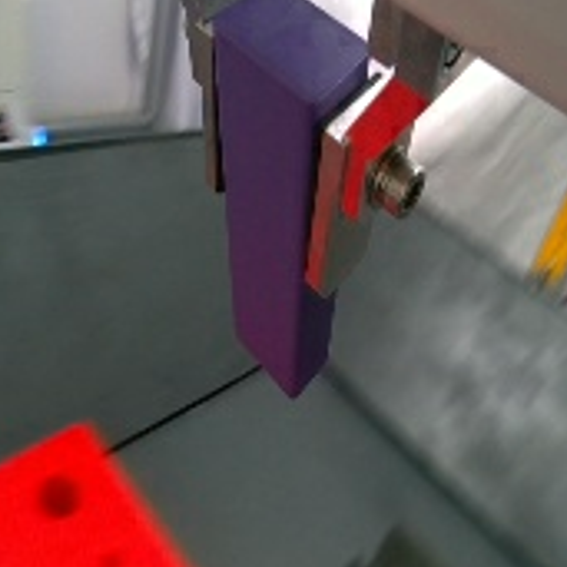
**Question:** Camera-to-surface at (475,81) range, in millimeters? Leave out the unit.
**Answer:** 686

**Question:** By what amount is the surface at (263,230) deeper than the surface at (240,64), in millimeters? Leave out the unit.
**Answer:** 29

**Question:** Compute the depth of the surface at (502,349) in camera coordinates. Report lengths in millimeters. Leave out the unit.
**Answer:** 601

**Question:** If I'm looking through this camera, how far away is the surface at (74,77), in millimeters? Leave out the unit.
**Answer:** 999

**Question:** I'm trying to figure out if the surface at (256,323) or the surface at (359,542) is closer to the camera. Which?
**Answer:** surface at (256,323)

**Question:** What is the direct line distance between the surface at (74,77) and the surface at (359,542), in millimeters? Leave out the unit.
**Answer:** 852

